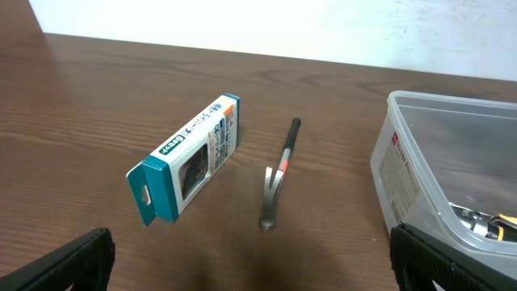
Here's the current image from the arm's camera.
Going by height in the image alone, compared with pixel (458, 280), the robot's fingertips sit higher.
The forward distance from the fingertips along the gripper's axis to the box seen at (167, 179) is 118 millimetres.
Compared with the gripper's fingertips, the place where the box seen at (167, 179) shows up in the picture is higher.
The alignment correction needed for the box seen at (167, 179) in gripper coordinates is 79 millimetres to the left and 52 millimetres down.
